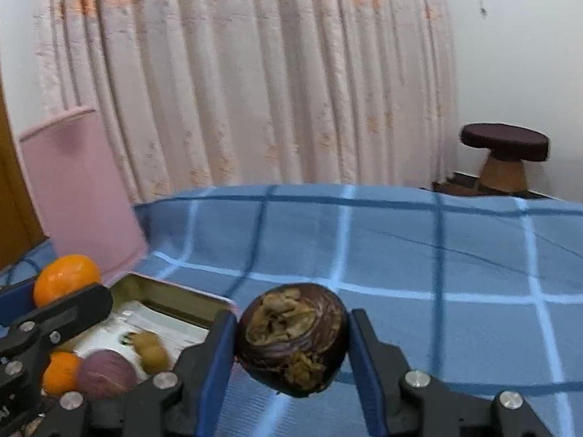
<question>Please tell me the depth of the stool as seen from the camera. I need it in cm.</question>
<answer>About 151 centimetres from the camera.</answer>
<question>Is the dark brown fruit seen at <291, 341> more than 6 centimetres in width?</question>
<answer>No</answer>
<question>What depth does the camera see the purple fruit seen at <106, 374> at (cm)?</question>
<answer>Roughly 19 centimetres from the viewpoint.</answer>
